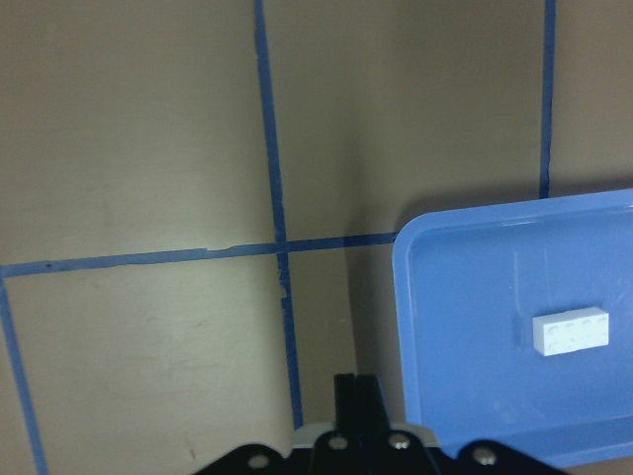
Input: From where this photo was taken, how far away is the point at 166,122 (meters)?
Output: That's 0.374 m.
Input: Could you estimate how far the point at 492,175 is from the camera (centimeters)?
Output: It's 40.8 cm away.
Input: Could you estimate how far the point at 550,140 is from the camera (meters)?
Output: It's 0.406 m away.
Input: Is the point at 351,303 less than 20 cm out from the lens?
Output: No.
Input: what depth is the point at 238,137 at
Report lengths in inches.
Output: 15.0 in or so.
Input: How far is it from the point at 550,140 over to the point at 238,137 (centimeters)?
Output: Just about 27.3 cm.
